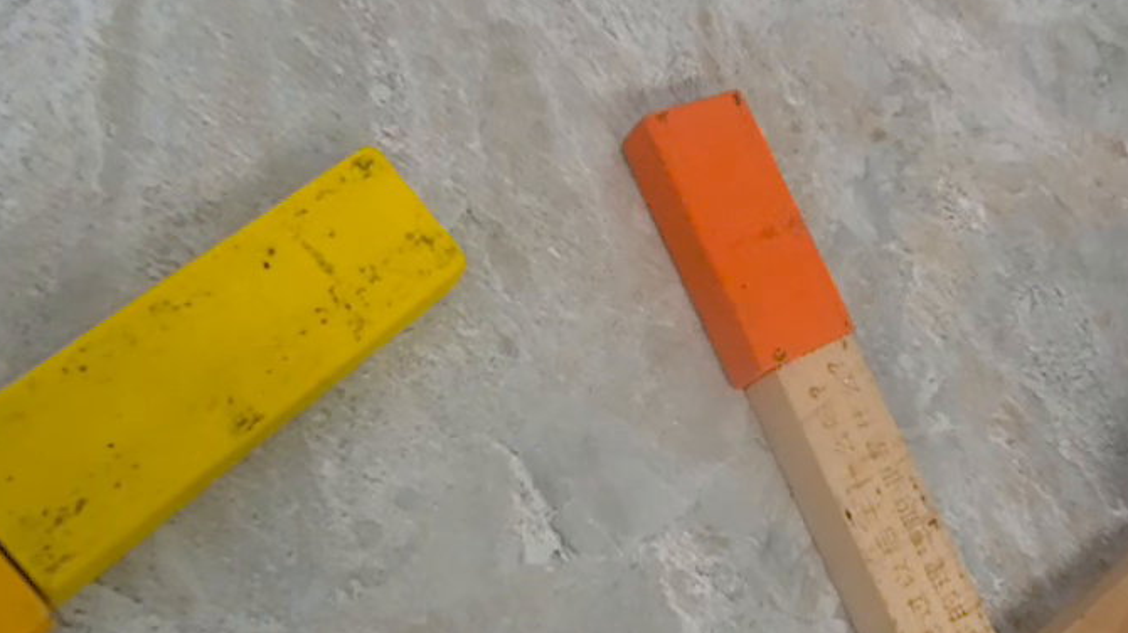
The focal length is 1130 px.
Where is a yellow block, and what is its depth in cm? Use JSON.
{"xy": [196, 371], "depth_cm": 19.1}
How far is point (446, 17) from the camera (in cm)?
25.3
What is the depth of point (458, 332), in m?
0.231
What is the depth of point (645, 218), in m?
0.260
